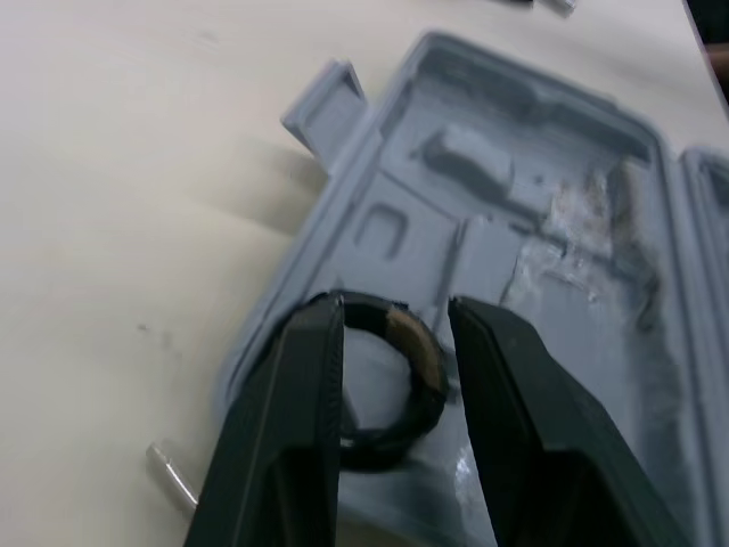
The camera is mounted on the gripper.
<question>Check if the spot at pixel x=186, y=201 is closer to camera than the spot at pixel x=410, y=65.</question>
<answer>Yep</answer>
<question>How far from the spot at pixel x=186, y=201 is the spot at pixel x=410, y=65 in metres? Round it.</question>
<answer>Just about 0.11 m.</answer>
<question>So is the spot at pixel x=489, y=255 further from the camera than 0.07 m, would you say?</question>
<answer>Yep</answer>
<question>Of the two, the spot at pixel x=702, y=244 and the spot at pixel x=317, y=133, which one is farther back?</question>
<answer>The spot at pixel x=702, y=244, I'd say.</answer>
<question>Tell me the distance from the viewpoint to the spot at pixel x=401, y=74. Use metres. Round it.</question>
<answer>Close to 0.17 m.</answer>
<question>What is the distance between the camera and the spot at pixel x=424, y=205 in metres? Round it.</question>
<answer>0.15 m or so.</answer>
